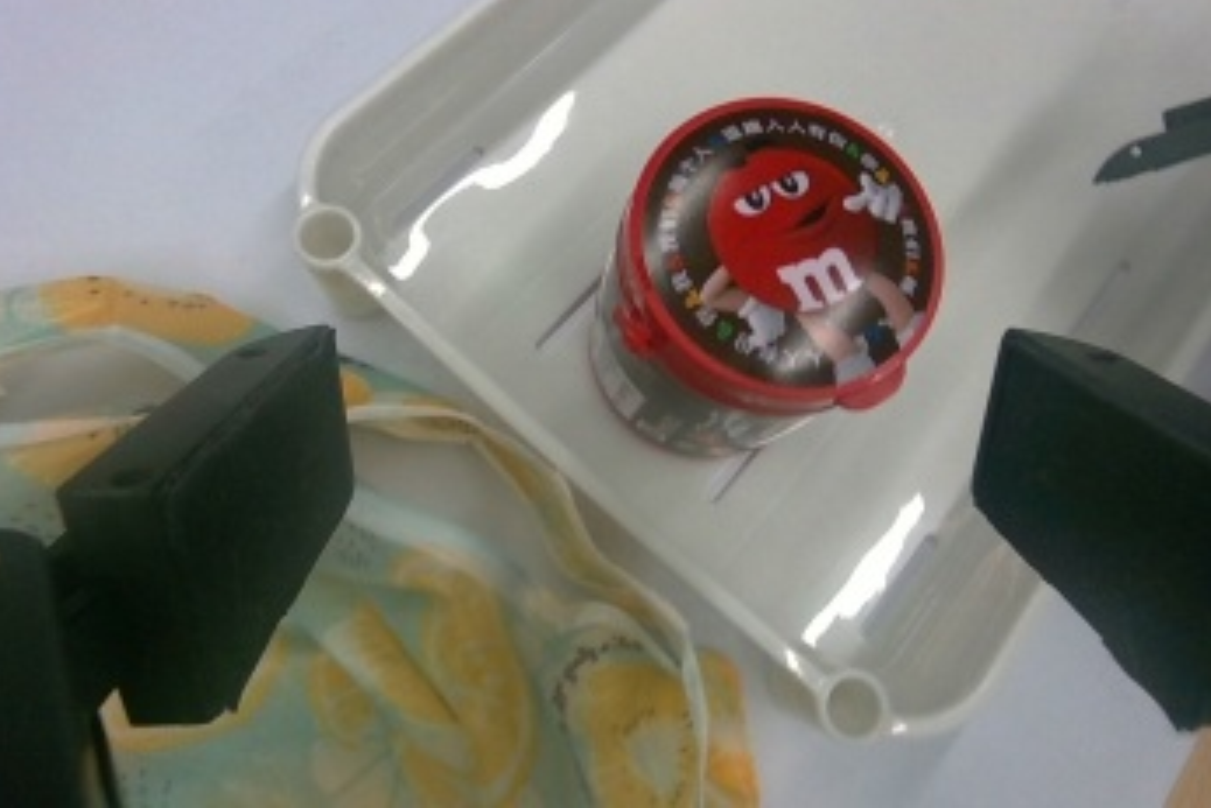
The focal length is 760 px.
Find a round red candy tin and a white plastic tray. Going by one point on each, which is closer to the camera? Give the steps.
Round red candy tin: at (768, 292), depth: about 14.3 cm
White plastic tray: at (1016, 68), depth: about 26.3 cm
Comparison: 14.3 < 26.3
Closer to the camera: round red candy tin
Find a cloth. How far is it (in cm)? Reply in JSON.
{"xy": [481, 676], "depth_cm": 15.7}
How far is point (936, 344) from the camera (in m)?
0.233
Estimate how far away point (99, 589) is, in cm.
6.5
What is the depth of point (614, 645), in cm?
17.9
